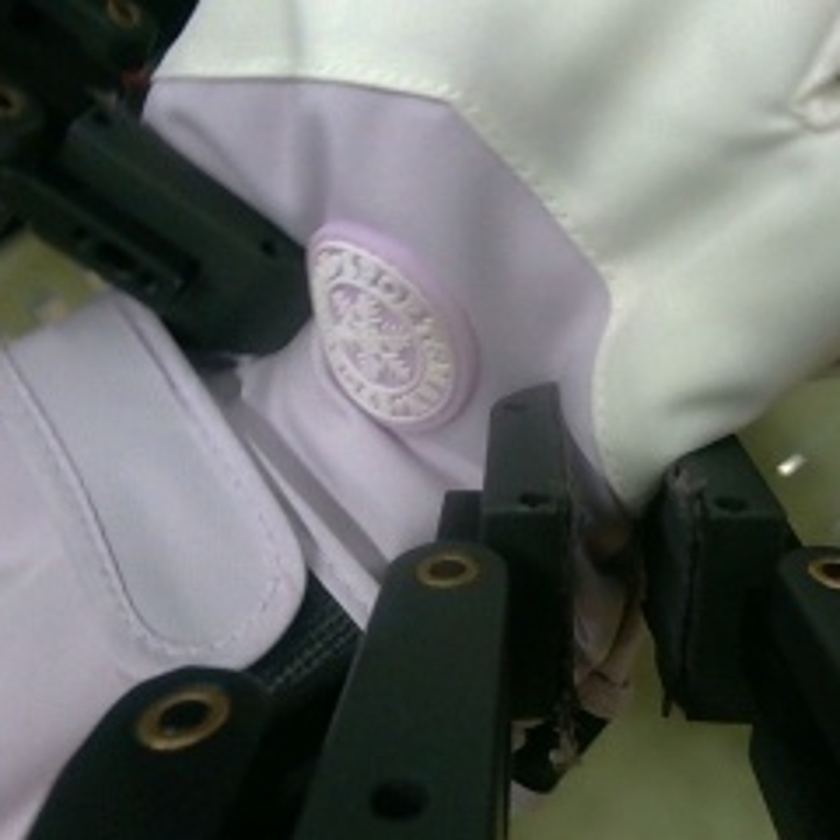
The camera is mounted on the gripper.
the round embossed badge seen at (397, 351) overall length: 2.6cm.
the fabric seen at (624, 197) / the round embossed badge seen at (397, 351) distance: 3.3cm.
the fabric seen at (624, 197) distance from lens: 8.2cm.
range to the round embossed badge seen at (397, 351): 9.4cm.
